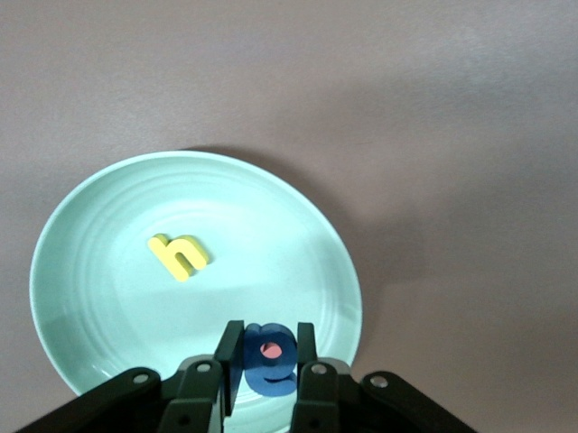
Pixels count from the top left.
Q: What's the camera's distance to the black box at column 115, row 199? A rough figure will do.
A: I can't tell, because I don't see any black box.
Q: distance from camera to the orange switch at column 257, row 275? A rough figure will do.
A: I'd need a view that shows the orange switch, and this one doesn't.
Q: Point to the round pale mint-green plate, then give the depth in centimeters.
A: column 108, row 216, 21 centimeters
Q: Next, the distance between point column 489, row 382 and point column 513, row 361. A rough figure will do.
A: 2 centimeters
